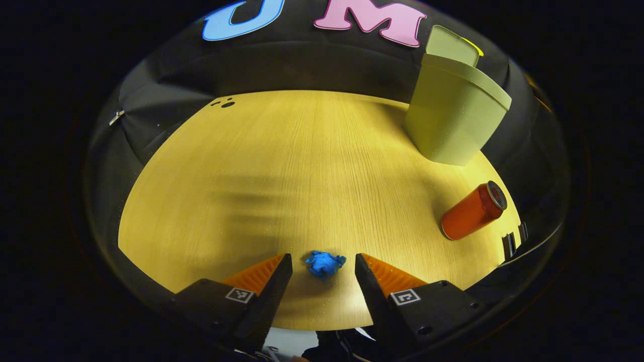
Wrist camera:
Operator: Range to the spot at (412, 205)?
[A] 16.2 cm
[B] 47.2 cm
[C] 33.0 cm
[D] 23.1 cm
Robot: [D] 23.1 cm
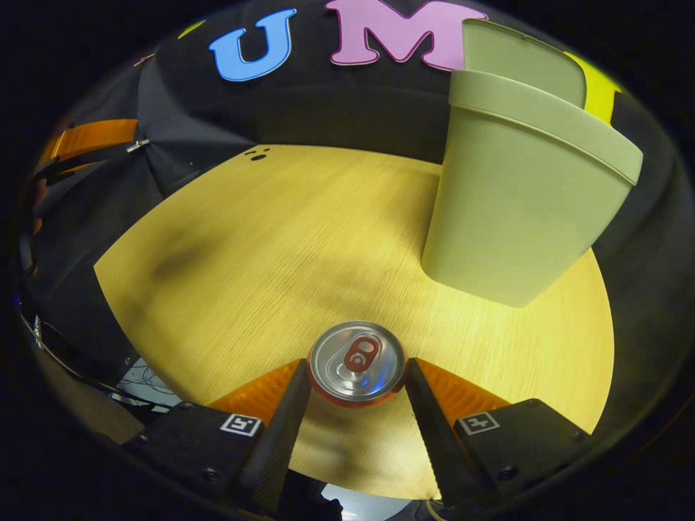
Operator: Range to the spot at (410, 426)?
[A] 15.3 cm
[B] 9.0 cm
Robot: [A] 15.3 cm
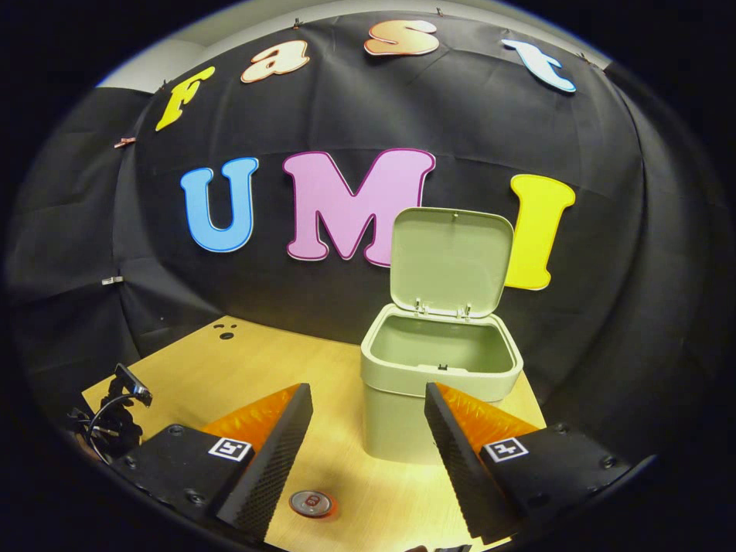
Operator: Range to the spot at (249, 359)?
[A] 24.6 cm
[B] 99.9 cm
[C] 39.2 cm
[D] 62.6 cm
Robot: [D] 62.6 cm
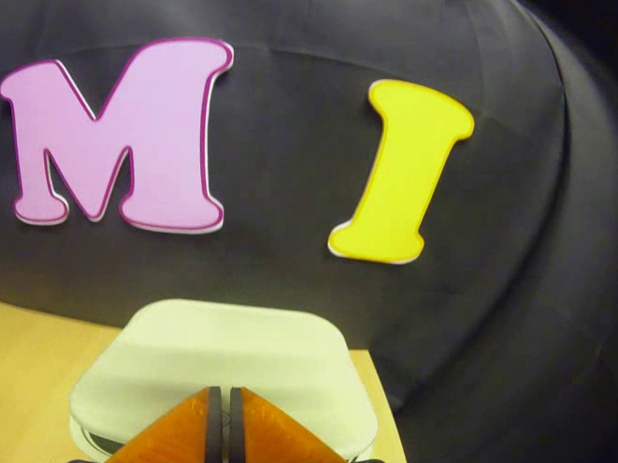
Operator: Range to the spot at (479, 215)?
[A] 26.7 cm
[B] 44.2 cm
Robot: [B] 44.2 cm
